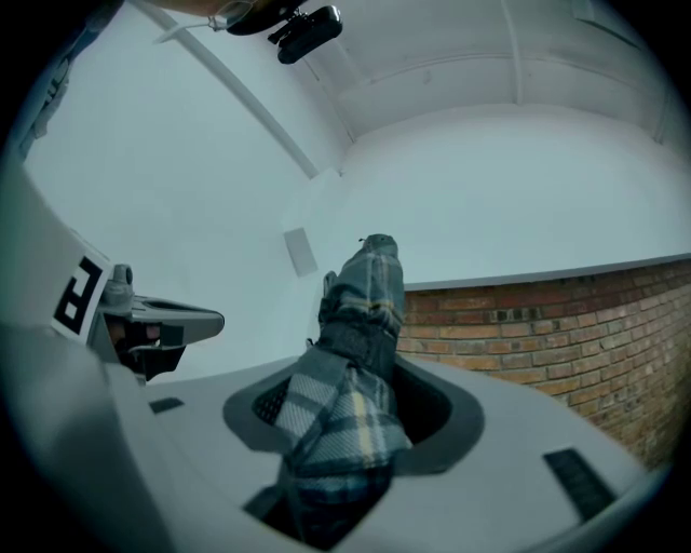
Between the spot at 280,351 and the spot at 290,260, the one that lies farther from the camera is the spot at 290,260.
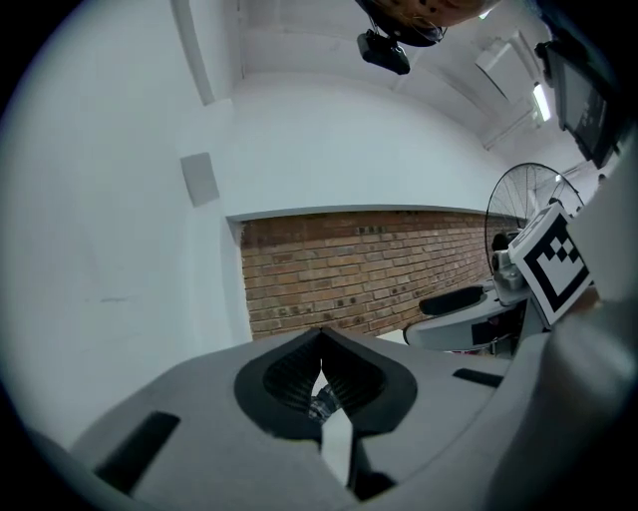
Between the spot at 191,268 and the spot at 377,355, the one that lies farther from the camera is the spot at 191,268.
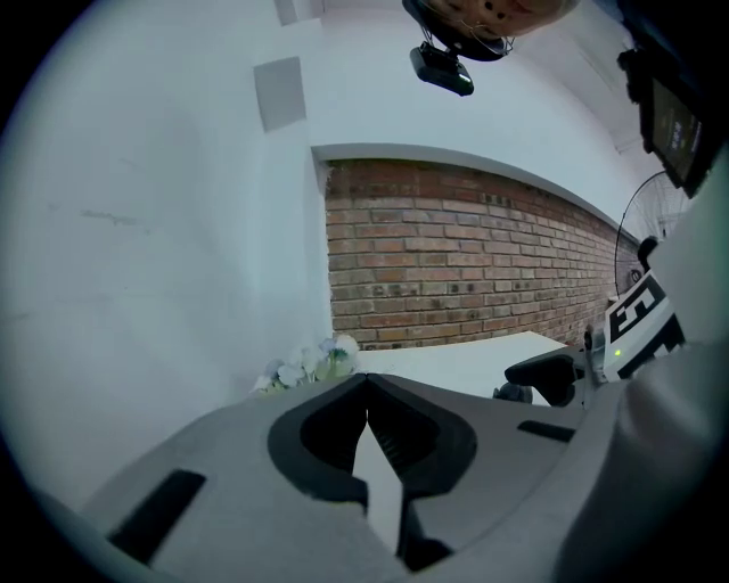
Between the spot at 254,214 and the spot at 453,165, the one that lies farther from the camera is the spot at 453,165.
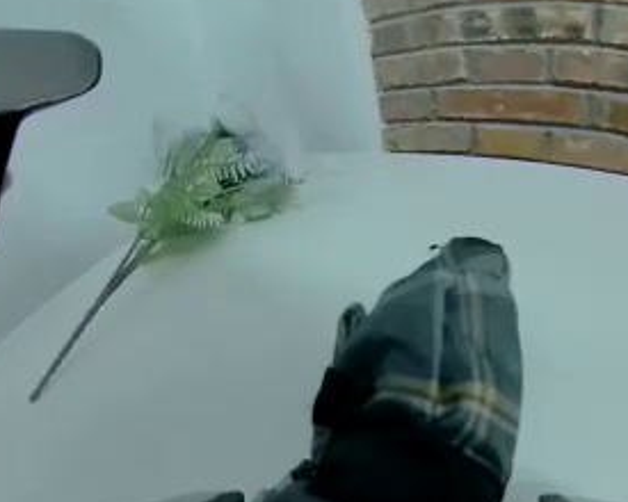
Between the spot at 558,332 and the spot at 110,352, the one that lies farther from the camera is the spot at 110,352.
